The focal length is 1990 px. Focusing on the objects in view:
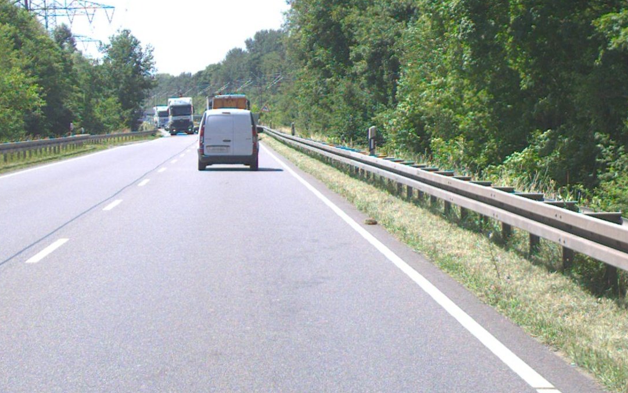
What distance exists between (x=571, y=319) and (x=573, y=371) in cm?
259

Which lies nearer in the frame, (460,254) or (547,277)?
(547,277)

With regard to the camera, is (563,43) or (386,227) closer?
(386,227)

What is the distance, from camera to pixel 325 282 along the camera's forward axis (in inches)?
706

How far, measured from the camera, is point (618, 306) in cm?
1480

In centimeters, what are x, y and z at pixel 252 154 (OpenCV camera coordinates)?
(-173, -116, 5579)

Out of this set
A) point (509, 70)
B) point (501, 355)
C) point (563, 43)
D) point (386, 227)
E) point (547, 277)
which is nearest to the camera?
point (501, 355)

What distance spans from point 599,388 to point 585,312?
375 centimetres

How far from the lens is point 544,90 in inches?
2025

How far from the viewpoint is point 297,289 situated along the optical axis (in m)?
17.3

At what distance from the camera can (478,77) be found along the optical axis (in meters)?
52.6

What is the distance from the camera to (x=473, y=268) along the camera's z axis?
1922cm

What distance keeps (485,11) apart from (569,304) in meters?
28.5

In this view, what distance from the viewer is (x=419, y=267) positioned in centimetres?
1970

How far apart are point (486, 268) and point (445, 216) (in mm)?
8253

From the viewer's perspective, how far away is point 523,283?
17.0m

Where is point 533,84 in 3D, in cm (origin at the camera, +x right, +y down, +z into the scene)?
(564, -287, 5141)

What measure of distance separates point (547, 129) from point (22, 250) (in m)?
30.2

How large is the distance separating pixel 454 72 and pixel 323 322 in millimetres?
44170

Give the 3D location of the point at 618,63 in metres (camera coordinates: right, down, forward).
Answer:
(5.99, -2.61, 39.28)

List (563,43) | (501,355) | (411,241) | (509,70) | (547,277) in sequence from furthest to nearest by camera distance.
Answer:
1. (509,70)
2. (563,43)
3. (411,241)
4. (547,277)
5. (501,355)

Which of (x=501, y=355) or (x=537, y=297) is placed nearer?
(x=501, y=355)

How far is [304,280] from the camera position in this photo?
18256mm
